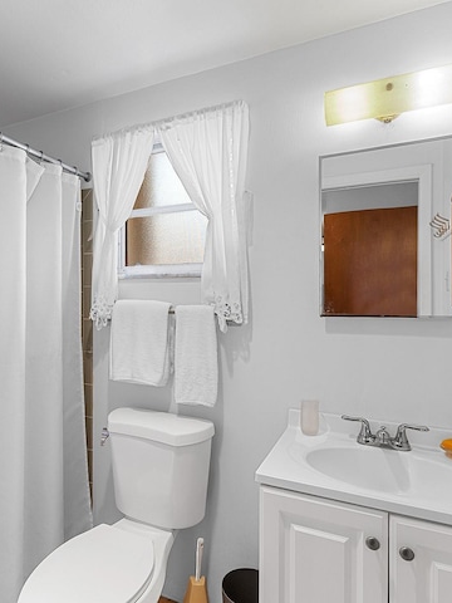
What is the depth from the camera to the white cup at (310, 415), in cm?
164.0
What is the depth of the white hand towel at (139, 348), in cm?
197.9
